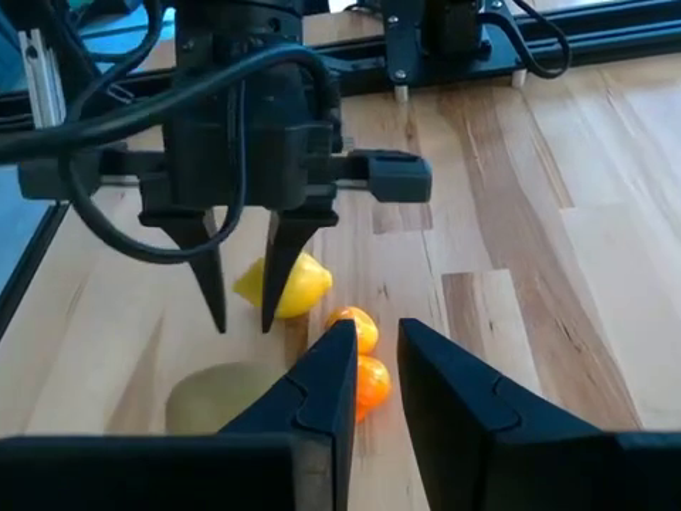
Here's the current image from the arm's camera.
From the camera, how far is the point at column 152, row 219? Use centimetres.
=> 20.5 cm
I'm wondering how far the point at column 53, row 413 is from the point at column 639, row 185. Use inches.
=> 16.6 in
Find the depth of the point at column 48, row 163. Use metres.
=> 0.187 m
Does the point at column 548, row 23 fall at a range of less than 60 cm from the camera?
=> Yes
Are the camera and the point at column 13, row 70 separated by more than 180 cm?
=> Yes
